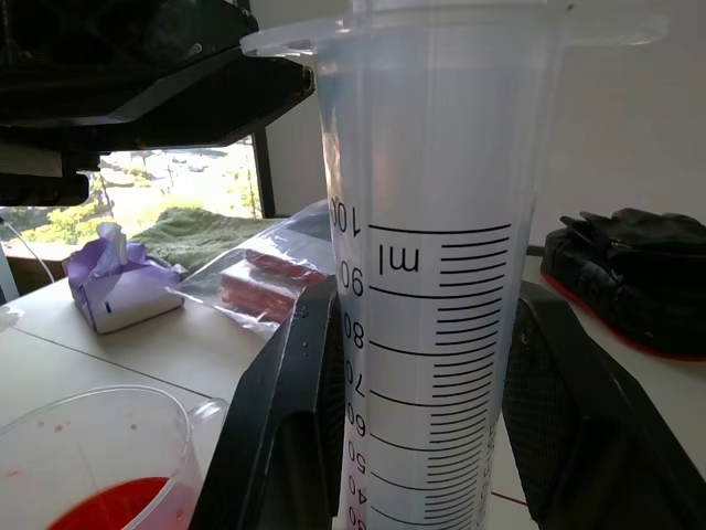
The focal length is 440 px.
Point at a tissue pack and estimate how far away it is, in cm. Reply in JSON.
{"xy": [115, 289], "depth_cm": 44.9}
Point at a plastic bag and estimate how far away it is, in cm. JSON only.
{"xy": [259, 282], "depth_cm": 44.9}
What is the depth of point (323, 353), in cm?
6.6
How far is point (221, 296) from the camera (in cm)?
47.8
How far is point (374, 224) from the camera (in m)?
0.065
